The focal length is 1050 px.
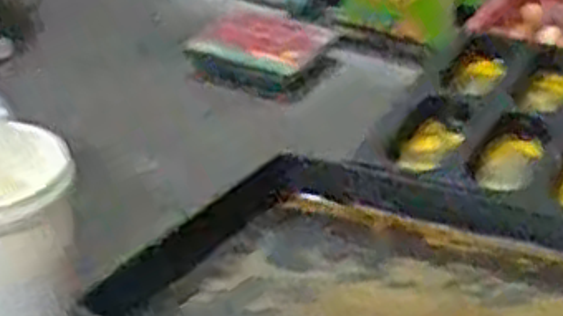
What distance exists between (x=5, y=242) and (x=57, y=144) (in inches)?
9.80

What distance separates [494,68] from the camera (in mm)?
1430

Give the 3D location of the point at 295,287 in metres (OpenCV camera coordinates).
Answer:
(0.014, 0.123, 1.003)

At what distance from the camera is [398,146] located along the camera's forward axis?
128.3 cm

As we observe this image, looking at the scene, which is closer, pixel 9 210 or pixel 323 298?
pixel 323 298

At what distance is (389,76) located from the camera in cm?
291.8

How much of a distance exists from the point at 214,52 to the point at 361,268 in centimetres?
198.4

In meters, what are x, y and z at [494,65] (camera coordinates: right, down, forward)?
(0.292, -0.128, 1.431)

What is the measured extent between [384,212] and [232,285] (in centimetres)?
23.7

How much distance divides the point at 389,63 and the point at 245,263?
6.345ft

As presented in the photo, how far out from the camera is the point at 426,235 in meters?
1.083

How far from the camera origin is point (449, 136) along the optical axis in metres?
1.231

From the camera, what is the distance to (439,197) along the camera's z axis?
1.132 m

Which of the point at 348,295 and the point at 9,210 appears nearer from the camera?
the point at 348,295

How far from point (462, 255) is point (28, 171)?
1101 millimetres

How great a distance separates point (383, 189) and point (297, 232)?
11.7 centimetres

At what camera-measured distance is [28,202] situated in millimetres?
1944

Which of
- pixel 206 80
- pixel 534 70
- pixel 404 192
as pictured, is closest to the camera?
pixel 404 192

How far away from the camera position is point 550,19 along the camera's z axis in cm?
179.1

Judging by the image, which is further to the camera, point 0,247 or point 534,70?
point 0,247

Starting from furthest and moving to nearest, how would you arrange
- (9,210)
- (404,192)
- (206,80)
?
1. (206,80)
2. (9,210)
3. (404,192)

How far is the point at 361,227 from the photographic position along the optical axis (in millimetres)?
1152

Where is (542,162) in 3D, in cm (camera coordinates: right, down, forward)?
(31.2, 0.5, 123.7)
